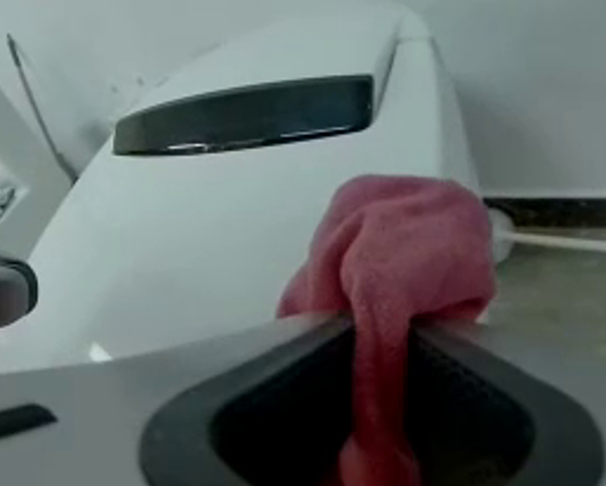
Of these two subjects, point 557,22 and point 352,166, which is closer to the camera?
point 352,166

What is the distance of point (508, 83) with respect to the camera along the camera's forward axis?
39.8 centimetres

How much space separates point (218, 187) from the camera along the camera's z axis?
24.1cm

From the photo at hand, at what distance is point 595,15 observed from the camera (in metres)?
0.267

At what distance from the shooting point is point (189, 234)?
231 millimetres

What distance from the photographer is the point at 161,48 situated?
2.141ft

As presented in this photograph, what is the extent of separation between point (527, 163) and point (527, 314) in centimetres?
25.1

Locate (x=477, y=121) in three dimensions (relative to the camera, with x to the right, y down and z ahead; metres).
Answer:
(0.264, -0.177, 0.472)

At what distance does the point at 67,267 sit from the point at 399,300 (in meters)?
0.289

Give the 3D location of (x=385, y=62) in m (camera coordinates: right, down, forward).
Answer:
(0.053, -0.119, 0.210)

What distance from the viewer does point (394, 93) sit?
20.1 centimetres

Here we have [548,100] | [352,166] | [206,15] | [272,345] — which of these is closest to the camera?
[272,345]

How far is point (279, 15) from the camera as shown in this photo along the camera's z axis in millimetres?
476

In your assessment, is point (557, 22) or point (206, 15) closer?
point (557, 22)

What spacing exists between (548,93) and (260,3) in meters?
0.458

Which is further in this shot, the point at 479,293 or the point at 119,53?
the point at 119,53

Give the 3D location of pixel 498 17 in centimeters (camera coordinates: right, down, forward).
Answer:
(23.7, -27.0, 33.1)

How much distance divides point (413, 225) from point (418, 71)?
0.142m

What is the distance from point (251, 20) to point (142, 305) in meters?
0.485

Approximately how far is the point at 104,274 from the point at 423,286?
0.234 m

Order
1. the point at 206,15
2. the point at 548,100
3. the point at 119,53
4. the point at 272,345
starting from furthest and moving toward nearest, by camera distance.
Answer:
the point at 119,53 > the point at 206,15 > the point at 548,100 > the point at 272,345

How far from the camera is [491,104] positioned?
438 mm

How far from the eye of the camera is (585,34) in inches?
11.47
